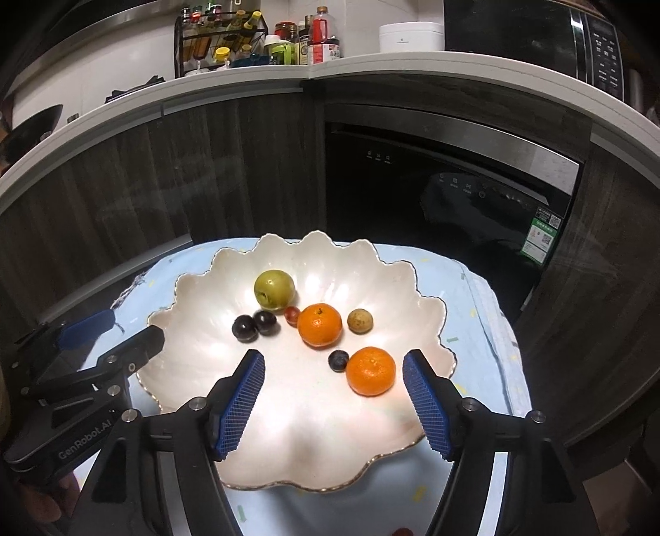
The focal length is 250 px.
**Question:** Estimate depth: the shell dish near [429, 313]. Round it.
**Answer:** Roughly 22cm from the viewpoint.

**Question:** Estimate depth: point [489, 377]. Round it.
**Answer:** Roughly 22cm from the viewpoint.

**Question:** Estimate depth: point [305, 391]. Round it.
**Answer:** Roughly 22cm from the viewpoint.

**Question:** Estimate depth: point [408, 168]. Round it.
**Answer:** Roughly 45cm from the viewpoint.

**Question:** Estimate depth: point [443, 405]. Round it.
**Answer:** Roughly 7cm from the viewpoint.

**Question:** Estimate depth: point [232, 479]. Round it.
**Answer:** Roughly 11cm from the viewpoint.

